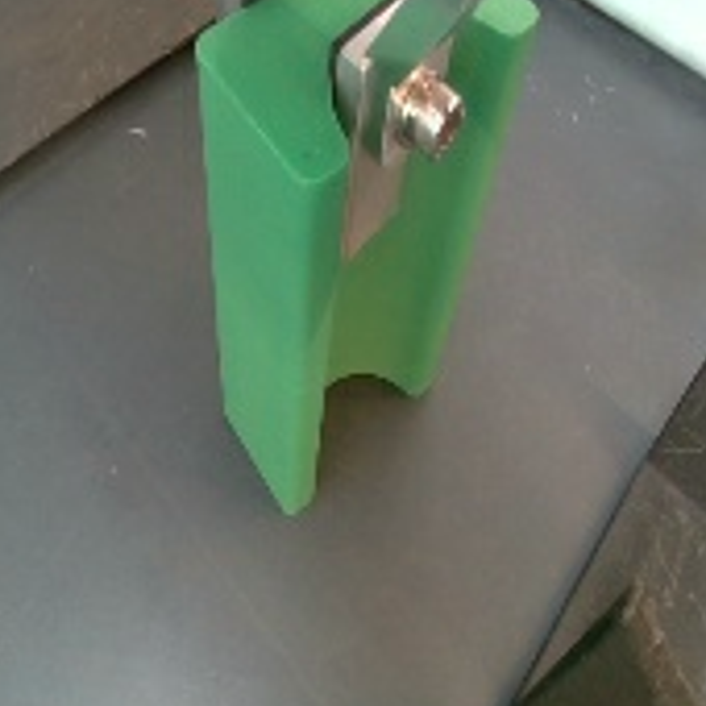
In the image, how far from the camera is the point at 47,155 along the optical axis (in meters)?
0.236

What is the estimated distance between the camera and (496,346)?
219mm

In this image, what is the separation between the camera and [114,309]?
21.0 cm

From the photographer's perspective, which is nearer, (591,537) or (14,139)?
(591,537)

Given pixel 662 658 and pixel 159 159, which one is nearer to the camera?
pixel 662 658

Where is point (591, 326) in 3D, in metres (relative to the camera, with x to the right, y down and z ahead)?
(0.078, -0.007, 0.226)

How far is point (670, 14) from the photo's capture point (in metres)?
0.067

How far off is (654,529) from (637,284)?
7.3cm

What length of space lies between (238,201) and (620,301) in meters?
0.154

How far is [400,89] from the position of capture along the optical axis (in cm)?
12.2

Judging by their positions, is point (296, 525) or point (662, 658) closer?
point (662, 658)

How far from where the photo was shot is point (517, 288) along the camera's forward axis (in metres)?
0.230

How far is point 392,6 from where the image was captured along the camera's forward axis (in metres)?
0.130

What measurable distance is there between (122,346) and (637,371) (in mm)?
165

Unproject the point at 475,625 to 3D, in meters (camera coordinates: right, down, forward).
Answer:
(0.032, 0.053, 0.179)

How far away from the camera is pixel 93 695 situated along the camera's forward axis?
16.0 centimetres

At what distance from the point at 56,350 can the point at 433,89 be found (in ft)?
0.464

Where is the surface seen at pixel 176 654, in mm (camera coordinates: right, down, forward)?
(-46, 58, 167)

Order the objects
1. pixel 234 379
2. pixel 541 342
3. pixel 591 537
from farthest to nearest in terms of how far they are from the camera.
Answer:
1. pixel 541 342
2. pixel 591 537
3. pixel 234 379

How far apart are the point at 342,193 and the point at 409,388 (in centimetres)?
9.4

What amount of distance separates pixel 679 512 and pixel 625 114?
136mm

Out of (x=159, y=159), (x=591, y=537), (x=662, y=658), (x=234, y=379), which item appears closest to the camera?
(x=662, y=658)

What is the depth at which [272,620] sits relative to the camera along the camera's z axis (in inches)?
6.82
